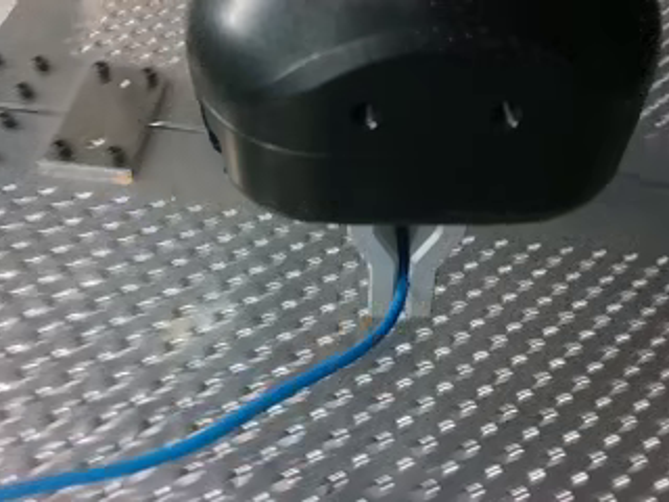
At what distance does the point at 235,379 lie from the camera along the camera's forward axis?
295 millimetres

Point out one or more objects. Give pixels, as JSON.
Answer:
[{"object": "blue cable", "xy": [218, 425]}]

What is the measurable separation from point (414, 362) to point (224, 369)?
0.092m

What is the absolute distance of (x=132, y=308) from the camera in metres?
0.315

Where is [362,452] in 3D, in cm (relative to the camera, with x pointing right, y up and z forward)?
(1.2, -8.9, 27.7)

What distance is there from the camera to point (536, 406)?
0.992ft

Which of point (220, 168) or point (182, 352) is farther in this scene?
point (220, 168)

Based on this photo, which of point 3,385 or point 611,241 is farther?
point 611,241

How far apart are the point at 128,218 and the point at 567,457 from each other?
0.256 metres

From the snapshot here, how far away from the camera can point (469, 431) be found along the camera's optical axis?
0.950 feet

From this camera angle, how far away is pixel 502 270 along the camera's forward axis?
360 millimetres

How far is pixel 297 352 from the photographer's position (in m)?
0.308

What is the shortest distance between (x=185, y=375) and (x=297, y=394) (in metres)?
0.053

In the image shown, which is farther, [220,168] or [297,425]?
[220,168]

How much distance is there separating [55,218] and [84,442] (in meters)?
0.133

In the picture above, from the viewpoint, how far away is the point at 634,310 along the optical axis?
1.148 feet

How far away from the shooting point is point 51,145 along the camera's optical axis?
375 mm

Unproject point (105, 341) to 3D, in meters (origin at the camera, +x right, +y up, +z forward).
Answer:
(-0.107, -0.043, 0.300)
